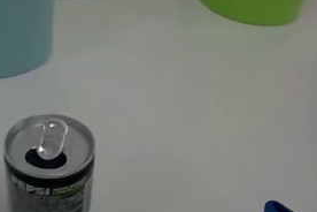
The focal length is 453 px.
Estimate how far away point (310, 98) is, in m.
0.488
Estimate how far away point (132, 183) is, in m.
0.362
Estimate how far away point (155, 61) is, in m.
0.540
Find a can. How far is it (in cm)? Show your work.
Location: (50, 198)
Edge pixels: (8, 198), (91, 198)
Size in the image = 91 − 8 = 83 px
Real size ≈ 4.8 cm
Depth = focal length × real size / size in the image = 453 × 4.8 / 83 = 26.2 cm
